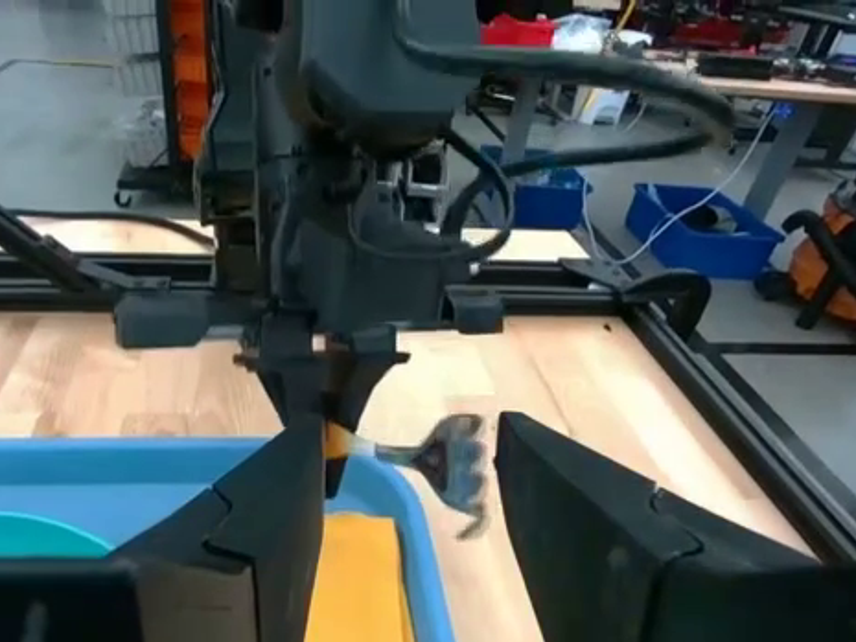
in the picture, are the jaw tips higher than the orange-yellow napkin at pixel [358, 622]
yes
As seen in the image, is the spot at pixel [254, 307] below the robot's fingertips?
no
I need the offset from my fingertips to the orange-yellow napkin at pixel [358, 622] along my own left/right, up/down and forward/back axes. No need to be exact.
left: 0 inches, then down: 7 inches, then forward: 5 inches
